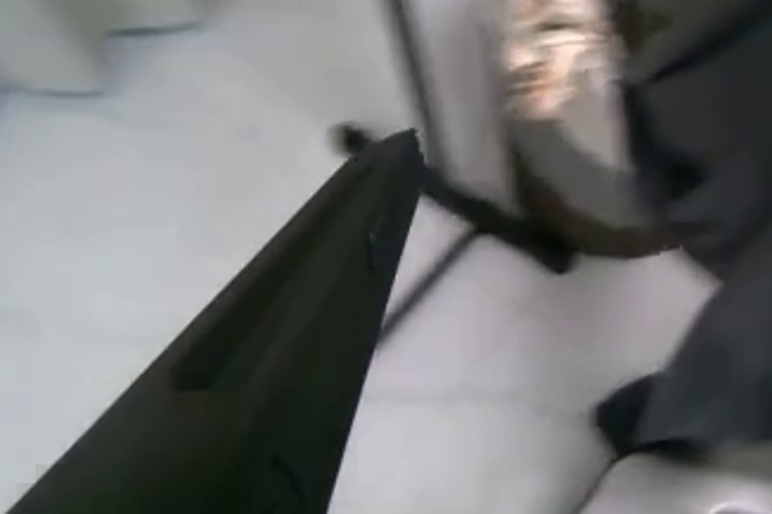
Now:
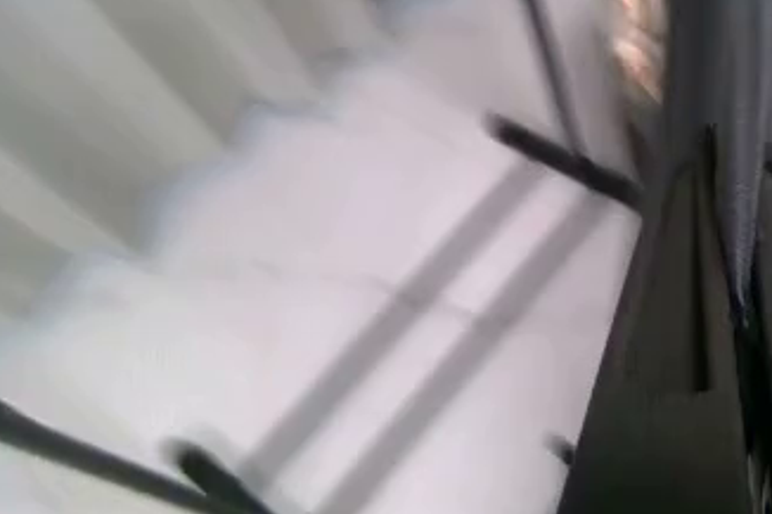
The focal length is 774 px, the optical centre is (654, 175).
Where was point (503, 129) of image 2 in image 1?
[349, 141]
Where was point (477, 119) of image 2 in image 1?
[318, 130]
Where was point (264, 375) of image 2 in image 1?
out of view
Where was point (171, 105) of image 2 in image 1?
out of view
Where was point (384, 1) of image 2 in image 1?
out of view
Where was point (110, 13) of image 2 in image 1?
out of view
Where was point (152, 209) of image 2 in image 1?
out of view
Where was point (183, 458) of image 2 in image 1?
out of view
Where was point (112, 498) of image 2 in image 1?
out of view
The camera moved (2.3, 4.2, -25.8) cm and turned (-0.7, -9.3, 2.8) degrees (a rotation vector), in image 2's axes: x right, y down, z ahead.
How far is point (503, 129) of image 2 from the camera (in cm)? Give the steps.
Same point in image 1: (349, 141)
Lens distortion: small
Corrected for the turn = (349, 141) rotated by (0.7, 9.3, -2.8) degrees = (485, 145)
Parallax in x = 485 - 503 = -18 px
Pixels from centre = 485 - 654 = -169 px
Depth = (focal length * move right - pixels from centre * move ahead) / parallax = (774 * 2.3 - (-169) * (-25.8)) / (-18) = (1780.2 - 4360.2) / (-18) = -2580 / (-18) = 143.3 cm
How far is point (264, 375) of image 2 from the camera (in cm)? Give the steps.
Same point in image 1: out of view, so can't triangulate
Estimated depth ~ 120.6 cm
